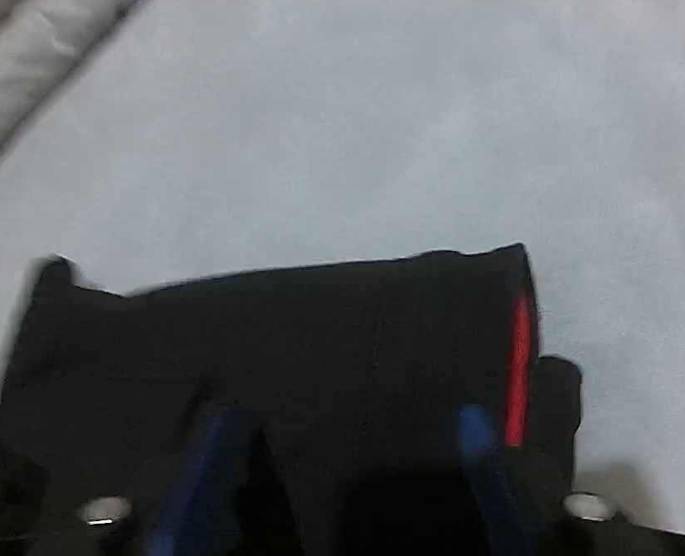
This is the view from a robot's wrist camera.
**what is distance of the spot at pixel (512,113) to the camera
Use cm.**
I'd say 22.6 cm.

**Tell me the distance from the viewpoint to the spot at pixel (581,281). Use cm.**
Around 17.3 cm.

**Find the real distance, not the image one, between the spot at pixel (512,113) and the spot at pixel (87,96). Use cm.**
About 46.8 cm, straight-line.

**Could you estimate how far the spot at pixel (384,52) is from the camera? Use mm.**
292 mm.

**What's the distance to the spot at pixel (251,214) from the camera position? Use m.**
Estimated at 0.273 m.

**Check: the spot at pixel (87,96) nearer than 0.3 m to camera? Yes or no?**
no

